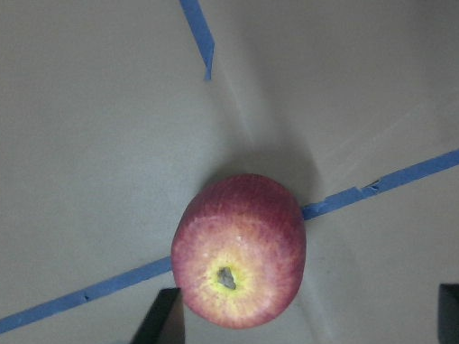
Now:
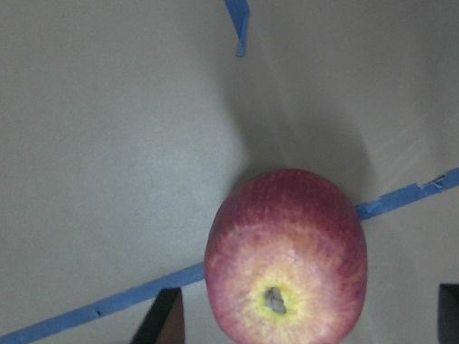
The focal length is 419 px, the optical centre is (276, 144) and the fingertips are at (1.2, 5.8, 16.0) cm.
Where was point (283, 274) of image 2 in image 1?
[232, 256]
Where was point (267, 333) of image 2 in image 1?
[220, 305]
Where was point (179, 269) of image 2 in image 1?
[156, 259]
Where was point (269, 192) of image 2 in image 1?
[224, 191]
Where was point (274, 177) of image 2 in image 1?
[232, 180]
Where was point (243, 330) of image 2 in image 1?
[200, 303]
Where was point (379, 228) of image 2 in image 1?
[325, 225]
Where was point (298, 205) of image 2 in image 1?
[245, 201]
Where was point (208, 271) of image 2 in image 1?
[173, 254]
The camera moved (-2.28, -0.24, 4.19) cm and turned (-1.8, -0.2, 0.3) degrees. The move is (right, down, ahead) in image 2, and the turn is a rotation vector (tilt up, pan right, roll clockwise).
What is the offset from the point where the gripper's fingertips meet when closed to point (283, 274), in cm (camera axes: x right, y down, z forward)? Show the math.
Same point in image 1: (232, 256)
Lens distortion: small
Without the rotation = (232, 256) rotated by (1.8, 0.2, -0.3) degrees = (234, 242)
Disparity in x = 234 − 283 = -49 px
Pixels from centre = 234 − 276 = -42 px
Depth = (focal length × move right − pixels from centre × move ahead) ÷ disparity = (419 × (-2.28) − (-42) × 4.19) ÷ (-49) = (-955.32 − (-175.98)) ÷ (-49) = -779.34 ÷ (-49) = 15.9 cm
Right of the camera = (x − centre x) × depth ÷ focal length = (283 − 276) × 15.9 ÷ 419 = 0.3 cm
Down from the camera = (y − centre y) × depth ÷ focal length = (274 − 144) × 15.9 ÷ 419 = 4.9 cm
Offset = (right, down, depth) − fingertips = (0.3, 4.9, 15.9) − (1.2, 5.8, 16.0) = (-0.9, -0.9, -0.1) cm
Would the fingertips close on that exact spot? yes
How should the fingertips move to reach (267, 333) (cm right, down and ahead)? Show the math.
Same point in image 1: (220, 305)
Lens distortion: small
Without the rotation = (220, 305) rotated by (1.8, 0.2, -0.3) degrees = (223, 290)
Disparity in x = 223 − 267 = -44 px
Pixels from centre = 223 − 276 = -53 px
Depth = (focal length × move right − pixels from centre × move ahead) ÷ disparity = (419 × (-2.28) − (-53) × 4.19) ÷ (-44) = (-955.32 − (-222.07)) ÷ (-44) = -733.25 ÷ (-44) = 16.7 cm
Right of the camera = (x − centre x) × depth ÷ focal length = (267 − 276) × 16.7 ÷ 419 = -0.4 cm
Down from the camera = (y − centre y) × depth ÷ focal length = (333 − 144) × 16.7 ÷ 419 = 7.5 cm
Offset = (right, down, depth) − fingertips = (-0.4, 7.5, 16.7) − (1.2, 5.8, 16.0) = (-1.6, 1.7, 0.7) cm
Would the fingertips close on that exact spot? maybe
